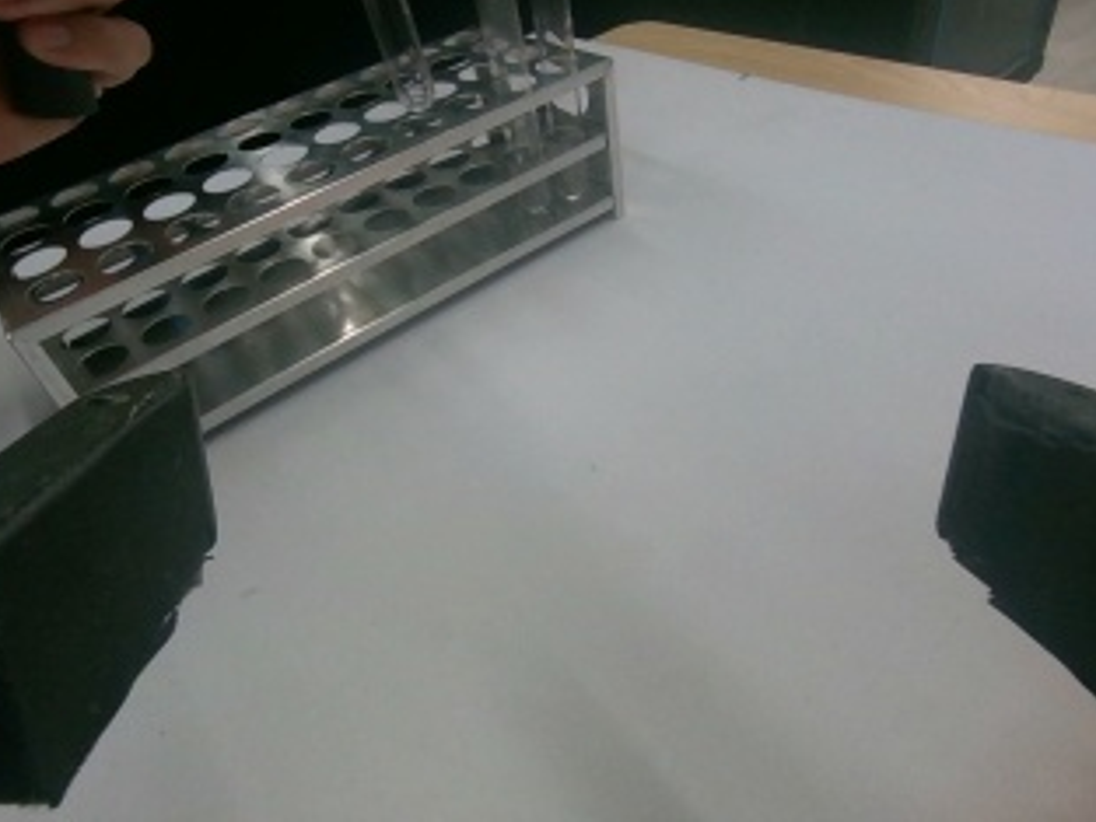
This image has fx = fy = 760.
Operator: How long is the metal rack at (x=278, y=271) physically?
Robot: 24.0cm.
Operator: Estimate the distance from the camera to the metal rack at (x=278, y=271).
Robot: 28.7cm.
